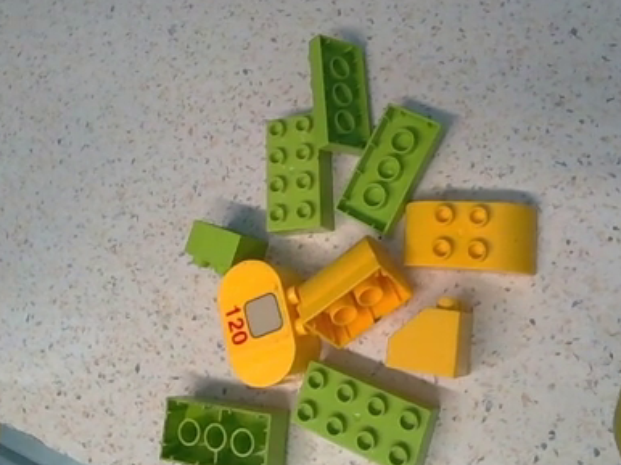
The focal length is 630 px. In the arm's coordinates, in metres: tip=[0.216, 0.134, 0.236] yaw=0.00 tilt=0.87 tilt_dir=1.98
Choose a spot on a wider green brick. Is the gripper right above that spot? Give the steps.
Wider green brick: at (238, 440)
Spot straight below the gripper: (511, 376)
Error right in the picture ≈ -0.132 m
Error up in the picture ≈ -0.030 m
Picture right, in the arm's axes = (cos(yaw), sin(yaw)) = (cos(0.00), sin(0.00)) = (1.000, 0.000)
Picture up, in the arm's axes = (-sin(yaw), cos(yaw)) = (0.000, 1.000)
Move = error right · picture right + error up · picture up = -0.132 · (1.000, 0.000) + (-0.030) · (0.000, 1.000) = (-0.132, -0.030) m
Goal = tip + move = (0.216, 0.134) + (-0.132, -0.030) = (0.084, 0.104) m
Length of the move = √((-0.132)² + (-0.030)²) = 0.135 m
Lined up (within 0.02 m)? 0.135 ≥ 0.02, so no
